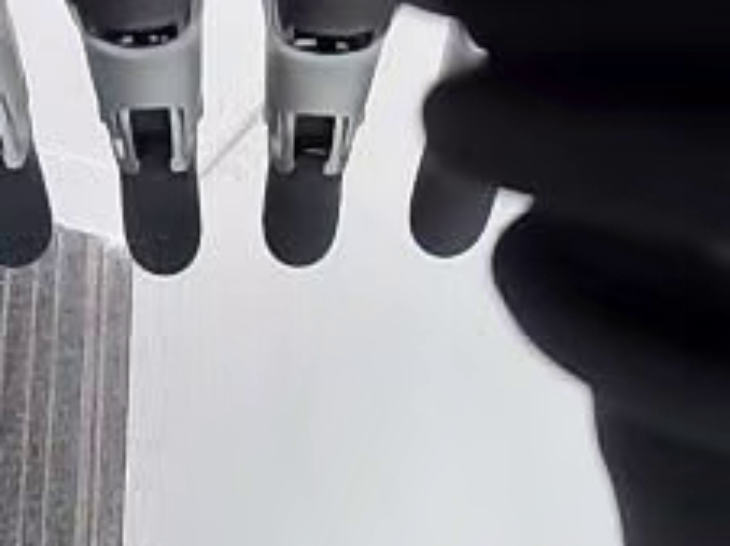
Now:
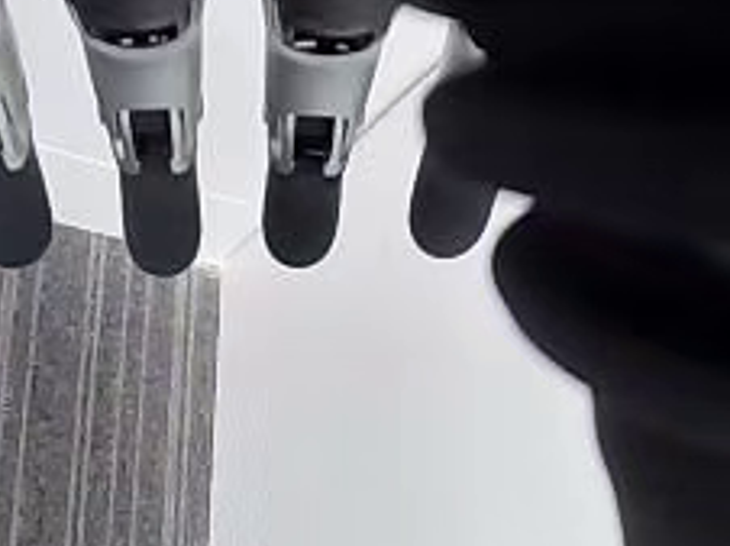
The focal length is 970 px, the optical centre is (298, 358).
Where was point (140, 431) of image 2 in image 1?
[52, 414]
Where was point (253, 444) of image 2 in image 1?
[166, 424]
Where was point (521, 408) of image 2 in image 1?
[416, 374]
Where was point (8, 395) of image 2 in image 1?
out of view
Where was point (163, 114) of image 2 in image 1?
on the gripper
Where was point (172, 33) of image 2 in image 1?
on the gripper
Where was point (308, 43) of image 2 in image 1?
on the gripper
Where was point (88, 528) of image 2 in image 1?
out of view
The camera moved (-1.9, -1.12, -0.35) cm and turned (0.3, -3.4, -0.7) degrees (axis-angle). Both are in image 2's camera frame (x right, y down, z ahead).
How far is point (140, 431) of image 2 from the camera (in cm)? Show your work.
In image 1: (52, 414)
Lens distortion: small
With the camera's turn undone = (52, 414) rotated by (-0.3, 3.4, 0.7) degrees = (112, 416)
Parallax in x = 112 − 140 = -28 px
Pixels from centre = 112 − 298 = -186 px
Depth = (focal length × move right − pixels from centre × move ahead) / parallax = (970 × (-1.9) − (-186) × (-0.35)) / (-28) = (-1843 − 65.1) / (-28) = -1908.1 / (-28) = 68.1 cm
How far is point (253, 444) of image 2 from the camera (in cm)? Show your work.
In image 1: (166, 424)
Lens distortion: small
With the camera's turn undone = (166, 424) rotated by (-0.3, 3.4, 0.7) degrees = (223, 427)
Parallax in x = 223 − 253 = -30 px
Pixels from centre = 223 − 298 = -75 px
Depth = (focal length × move right − pixels from centre × move ahead) / parallax = (970 × (-1.9) − (-75) × (-0.35)) / (-30) = (-1843 − 26.25) / (-30) = -1869.25 / (-30) = 62.3 cm
